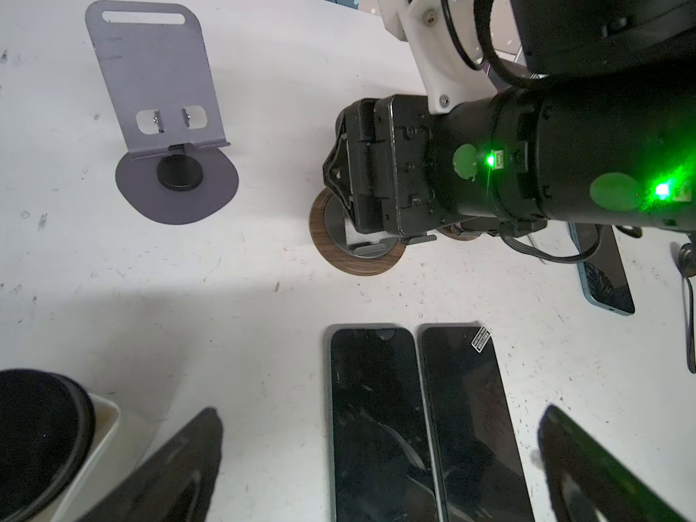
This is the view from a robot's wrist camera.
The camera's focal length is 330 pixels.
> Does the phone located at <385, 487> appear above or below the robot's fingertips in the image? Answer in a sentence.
The phone located at <385, 487> appears below the robot's fingertips in the image.
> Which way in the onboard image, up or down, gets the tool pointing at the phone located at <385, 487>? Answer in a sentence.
As shown by the wrist cam, the gripper reaches the phone located at <385, 487> in aim by moving down.
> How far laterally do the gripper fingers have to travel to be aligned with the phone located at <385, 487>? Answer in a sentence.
Taken left-right from the claw, the phone located at <385, 487> is located 6 mm to the right.
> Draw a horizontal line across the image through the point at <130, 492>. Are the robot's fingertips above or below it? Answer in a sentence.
The robot's fingertips appear above the point at <130, 492> in the image.
